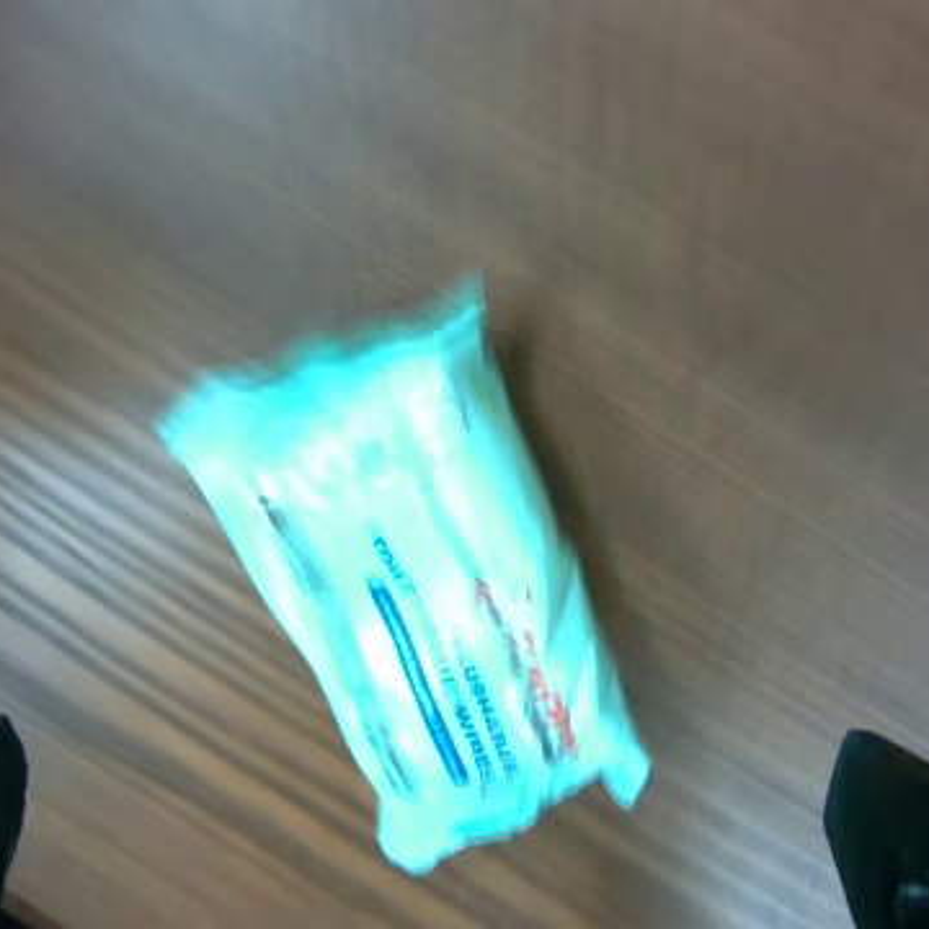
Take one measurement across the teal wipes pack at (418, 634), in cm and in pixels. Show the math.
Physical size ≈ 12.4 cm
Opposite edges: (314, 341), (491, 840)
Size in pixels = √((491 - 314)² + (840 - 341)²) = 529 px
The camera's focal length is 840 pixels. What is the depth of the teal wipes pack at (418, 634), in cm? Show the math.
Depth = focal length × physical size / size in pixels = 840 × 12.4 / 529 = 19.7 cm
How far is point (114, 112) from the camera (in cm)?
19.9
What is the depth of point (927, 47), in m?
0.161
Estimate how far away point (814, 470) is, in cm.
18.6
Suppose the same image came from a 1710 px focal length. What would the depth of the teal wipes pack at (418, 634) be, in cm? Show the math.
Depth = focal length × physical size / size in pixels = 1710 × 12.4 / 529 = 40.1 cm
